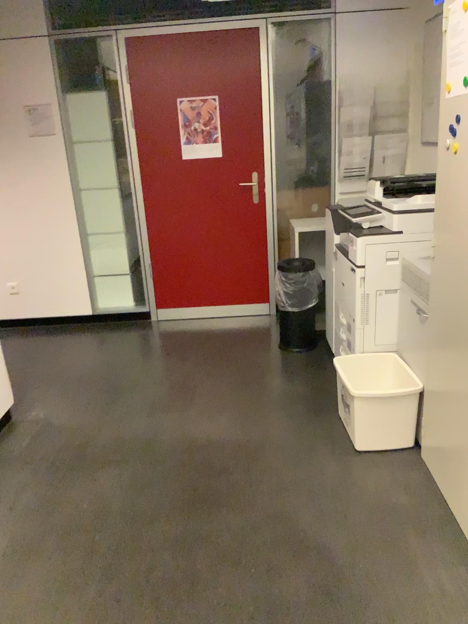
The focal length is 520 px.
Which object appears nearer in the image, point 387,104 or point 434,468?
point 434,468

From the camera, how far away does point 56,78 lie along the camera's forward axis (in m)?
3.77

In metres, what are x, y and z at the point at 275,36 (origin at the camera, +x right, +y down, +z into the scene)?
(0.30, -1.89, 3.67)

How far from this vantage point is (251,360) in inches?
135

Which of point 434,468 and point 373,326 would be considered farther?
point 373,326

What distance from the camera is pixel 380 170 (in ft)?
12.5

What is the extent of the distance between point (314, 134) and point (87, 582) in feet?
10.9

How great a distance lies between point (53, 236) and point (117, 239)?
0.49 metres

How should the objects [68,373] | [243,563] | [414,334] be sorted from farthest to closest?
[68,373]
[414,334]
[243,563]

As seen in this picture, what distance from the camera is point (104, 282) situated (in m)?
4.34

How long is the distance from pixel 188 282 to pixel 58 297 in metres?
1.07

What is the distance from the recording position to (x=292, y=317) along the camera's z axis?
3539mm

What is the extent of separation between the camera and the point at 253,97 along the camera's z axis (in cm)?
376

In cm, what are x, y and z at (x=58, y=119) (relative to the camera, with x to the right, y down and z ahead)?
(-128, -136, 383)

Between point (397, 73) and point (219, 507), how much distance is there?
10.4 feet

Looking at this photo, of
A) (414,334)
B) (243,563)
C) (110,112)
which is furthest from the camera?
(110,112)

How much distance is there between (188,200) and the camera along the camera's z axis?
13.1 ft

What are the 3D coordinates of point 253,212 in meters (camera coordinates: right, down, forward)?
(0.16, -0.72, 4.01)

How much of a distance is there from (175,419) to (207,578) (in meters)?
1.09

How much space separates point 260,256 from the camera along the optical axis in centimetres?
412

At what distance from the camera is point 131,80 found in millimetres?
3768

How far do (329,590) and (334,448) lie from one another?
2.64 ft

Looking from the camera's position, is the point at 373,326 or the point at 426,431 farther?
the point at 373,326
